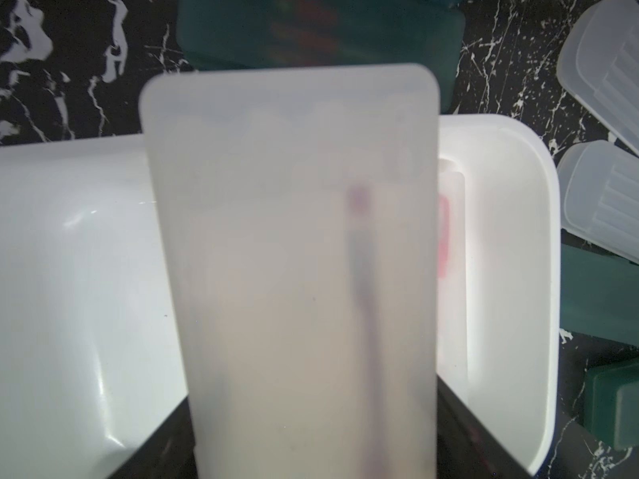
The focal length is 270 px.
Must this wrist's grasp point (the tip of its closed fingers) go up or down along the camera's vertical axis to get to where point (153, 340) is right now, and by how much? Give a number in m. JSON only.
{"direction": "down", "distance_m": 0.023}

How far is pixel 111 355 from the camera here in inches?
7.98

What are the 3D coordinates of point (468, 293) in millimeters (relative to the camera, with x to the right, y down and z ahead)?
(127, 43, 228)

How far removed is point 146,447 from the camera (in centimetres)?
6.4

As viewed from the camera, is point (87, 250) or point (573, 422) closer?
point (87, 250)

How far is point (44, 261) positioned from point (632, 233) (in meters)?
0.48

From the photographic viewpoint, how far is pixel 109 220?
0.19m

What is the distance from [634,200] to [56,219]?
0.47m

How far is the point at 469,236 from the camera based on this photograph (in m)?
0.22

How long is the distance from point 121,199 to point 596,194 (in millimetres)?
386

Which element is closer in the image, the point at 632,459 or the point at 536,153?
the point at 536,153

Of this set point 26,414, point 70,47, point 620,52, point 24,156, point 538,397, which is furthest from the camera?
point 620,52

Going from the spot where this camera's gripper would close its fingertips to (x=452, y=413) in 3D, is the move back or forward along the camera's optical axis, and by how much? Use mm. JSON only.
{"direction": "back", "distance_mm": 19}

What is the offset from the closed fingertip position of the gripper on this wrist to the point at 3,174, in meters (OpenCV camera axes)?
(-0.151, -0.077, 0.031)

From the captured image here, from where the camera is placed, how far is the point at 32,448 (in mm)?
166

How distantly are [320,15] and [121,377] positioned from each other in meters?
0.28

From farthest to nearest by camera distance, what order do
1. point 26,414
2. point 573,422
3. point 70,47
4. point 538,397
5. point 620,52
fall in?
1. point 573,422
2. point 620,52
3. point 538,397
4. point 70,47
5. point 26,414

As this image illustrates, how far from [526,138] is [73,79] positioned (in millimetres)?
304

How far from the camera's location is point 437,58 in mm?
191

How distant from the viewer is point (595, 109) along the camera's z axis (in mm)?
236

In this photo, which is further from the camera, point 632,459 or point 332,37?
point 632,459

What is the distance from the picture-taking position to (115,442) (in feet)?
0.69

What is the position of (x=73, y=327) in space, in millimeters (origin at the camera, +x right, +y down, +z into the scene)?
(-174, 58, 192)

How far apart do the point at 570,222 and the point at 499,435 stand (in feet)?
0.60

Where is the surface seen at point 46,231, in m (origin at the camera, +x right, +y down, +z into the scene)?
(-0.176, -0.005, 0.175)

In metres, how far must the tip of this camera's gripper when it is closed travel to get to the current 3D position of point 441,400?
0.04

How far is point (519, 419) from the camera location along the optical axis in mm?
213
